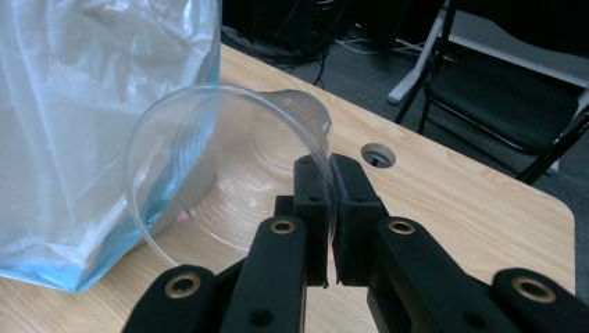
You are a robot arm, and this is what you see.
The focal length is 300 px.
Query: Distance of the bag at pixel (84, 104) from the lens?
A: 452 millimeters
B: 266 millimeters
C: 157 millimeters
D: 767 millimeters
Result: C
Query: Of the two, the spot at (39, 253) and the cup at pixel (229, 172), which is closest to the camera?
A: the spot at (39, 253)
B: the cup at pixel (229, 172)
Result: B
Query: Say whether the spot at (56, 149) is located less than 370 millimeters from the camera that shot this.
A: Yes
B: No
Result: A
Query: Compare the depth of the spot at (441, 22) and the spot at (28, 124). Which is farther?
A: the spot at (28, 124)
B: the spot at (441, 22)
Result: B
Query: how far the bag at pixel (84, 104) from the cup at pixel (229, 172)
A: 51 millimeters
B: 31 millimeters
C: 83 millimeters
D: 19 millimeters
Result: C
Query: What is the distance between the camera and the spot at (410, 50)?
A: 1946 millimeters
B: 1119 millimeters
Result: A
